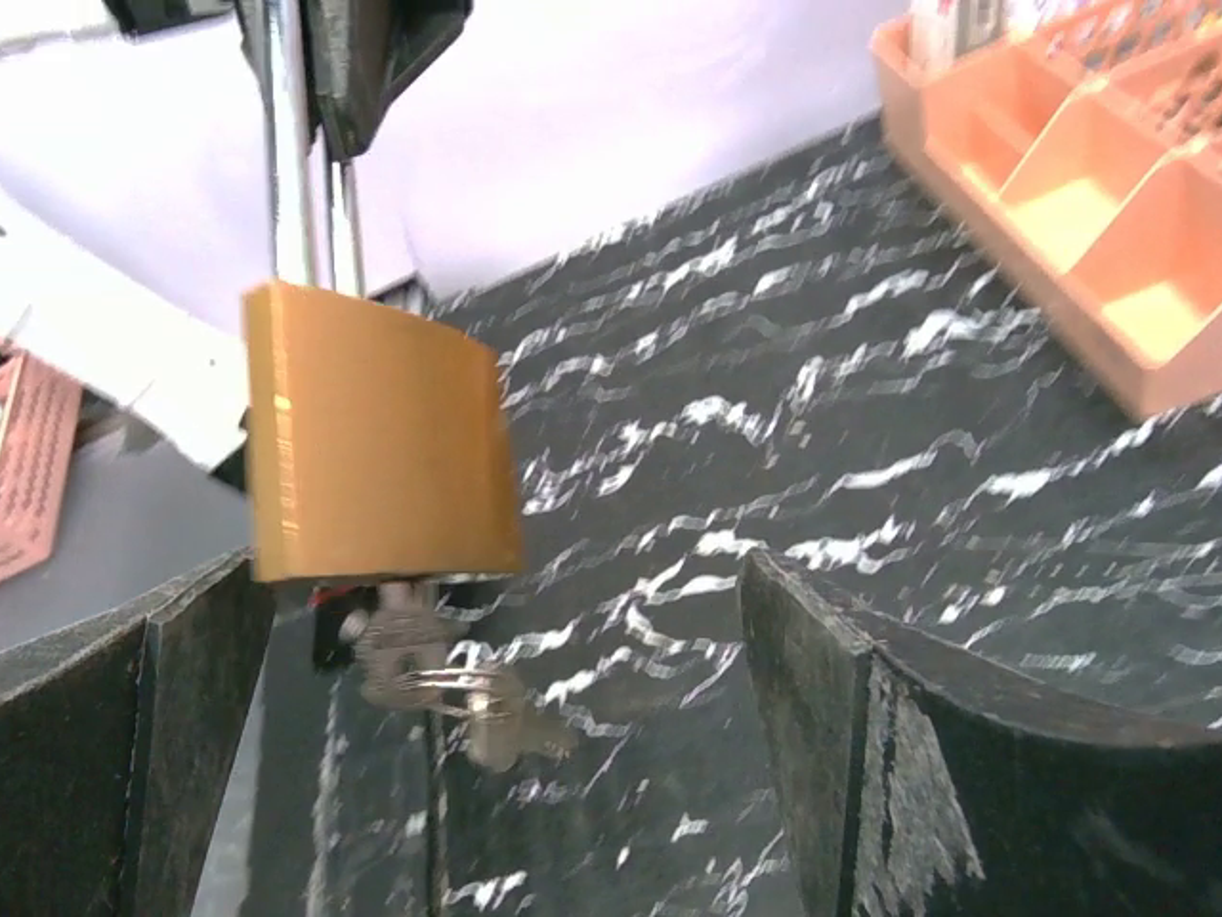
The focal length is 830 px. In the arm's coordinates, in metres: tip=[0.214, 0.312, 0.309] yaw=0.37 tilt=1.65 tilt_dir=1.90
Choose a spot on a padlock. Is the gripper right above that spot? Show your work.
Padlock: at (375, 440)
Going straight down, the gripper lands at: (501, 564)
Error right in the picture: about -0.005 m
Error up in the picture: about 0.001 m
Picture right, in the arm's axes = (cos(yaw), sin(yaw)) = (cos(0.37), sin(0.37)) = (0.932, 0.362)
Picture up, in the arm's axes = (-sin(yaw), cos(yaw)) = (-0.362, 0.932)
Move = error right * picture right + error up * picture up = -0.005 * (0.932, 0.362) + 0.001 * (-0.362, 0.932) = (-0.005, -0.001) m
New position = tip + move = (0.214, 0.312) + (-0.005, -0.001) = (0.209, 0.311) m
Length of the move = sqrt((-0.005)^2 + (-0.001)^2) = 0.005 m
Lined up (within 0.02 m)? 0.005 < 0.02, so yes
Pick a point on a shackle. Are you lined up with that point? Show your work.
Shackle: at (289, 172)
Going straight down, the gripper lands at: (501, 564)
Error right in the picture: about -0.009 m
Error up in the picture: about 0.037 m
Picture right, in the arm's axes = (cos(yaw), sin(yaw)) = (cos(0.37), sin(0.37)) = (0.932, 0.362)
Picture up, in the arm's axes = (-sin(yaw), cos(yaw)) = (-0.362, 0.932)
Move = error right * picture right + error up * picture up = -0.009 * (0.932, 0.362) + 0.037 * (-0.362, 0.932) = (-0.022, 0.031) m
New position = tip + move = (0.214, 0.312) + (-0.022, 0.031) = (0.192, 0.343) m
Length of the move = sqrt((-0.022)^2 + 0.031^2) = 0.038 m
Lined up (within 0.02 m)? 0.038 >= 0.02, so no
